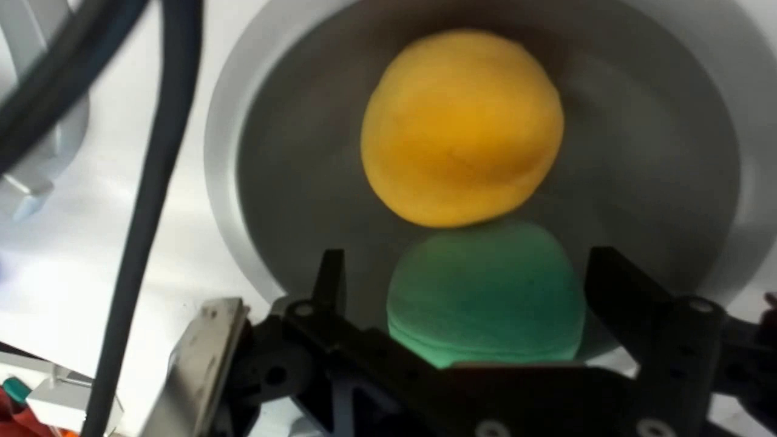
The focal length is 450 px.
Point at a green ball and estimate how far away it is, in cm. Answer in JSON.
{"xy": [487, 302], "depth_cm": 13.3}
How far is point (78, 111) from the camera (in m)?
0.142
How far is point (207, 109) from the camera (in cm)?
13.8
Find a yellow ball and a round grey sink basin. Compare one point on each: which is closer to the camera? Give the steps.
Yellow ball: at (462, 128), depth ≈ 11.7 cm
Round grey sink basin: at (654, 190), depth ≈ 13.8 cm
Depths: 11.7 < 13.8
Answer: yellow ball
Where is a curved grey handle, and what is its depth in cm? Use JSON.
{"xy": [33, 19], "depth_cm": 12.0}
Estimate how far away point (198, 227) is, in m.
0.167
